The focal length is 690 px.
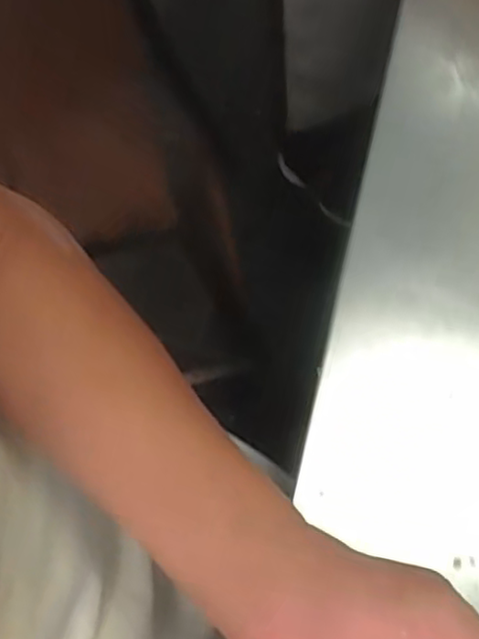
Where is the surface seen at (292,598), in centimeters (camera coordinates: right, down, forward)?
(2.1, 10.7, 25.2)

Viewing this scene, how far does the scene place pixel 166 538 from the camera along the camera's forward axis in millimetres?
288

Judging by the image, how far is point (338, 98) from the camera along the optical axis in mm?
1172

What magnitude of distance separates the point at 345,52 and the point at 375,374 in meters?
0.779

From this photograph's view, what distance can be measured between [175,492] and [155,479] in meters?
0.012

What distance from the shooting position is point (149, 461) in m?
0.297

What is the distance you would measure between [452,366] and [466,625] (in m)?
0.203

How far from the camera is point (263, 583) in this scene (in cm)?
26.0

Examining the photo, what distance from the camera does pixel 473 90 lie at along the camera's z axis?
508 millimetres

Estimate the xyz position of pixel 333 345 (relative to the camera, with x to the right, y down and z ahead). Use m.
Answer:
(0.061, 0.018, 0.440)

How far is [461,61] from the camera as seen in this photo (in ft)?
1.695

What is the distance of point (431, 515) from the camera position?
1.317ft

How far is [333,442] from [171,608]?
0.150 meters

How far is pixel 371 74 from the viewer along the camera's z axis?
109.9cm

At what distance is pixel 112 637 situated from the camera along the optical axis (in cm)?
41.7

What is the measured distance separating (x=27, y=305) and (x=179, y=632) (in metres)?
0.234

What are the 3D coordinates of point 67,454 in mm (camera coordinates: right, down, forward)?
(-80, 65, 329)
